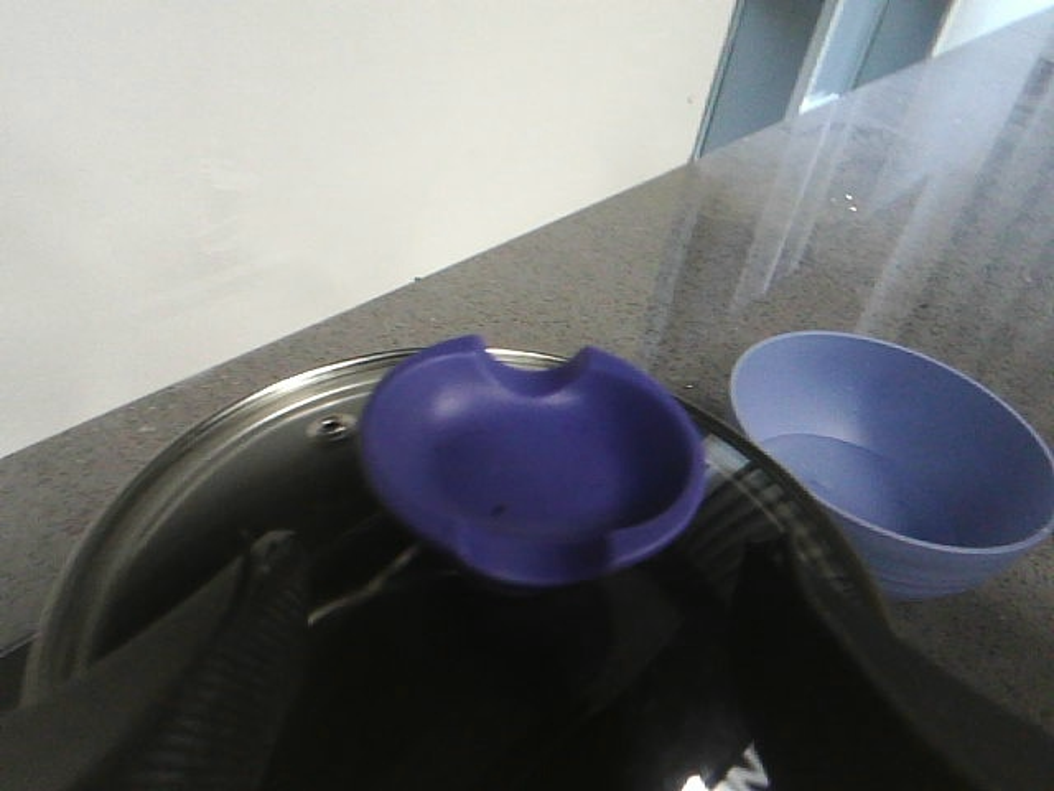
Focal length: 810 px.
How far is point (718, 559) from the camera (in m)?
0.19
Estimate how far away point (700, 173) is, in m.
0.76
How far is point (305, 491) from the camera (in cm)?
18.9
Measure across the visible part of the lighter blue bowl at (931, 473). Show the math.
True size ≈ 14.5 cm
Edges: (802, 333), (1007, 565)
Apparent size = √((1007 − 802)² + (565 − 333)²) = 310 px
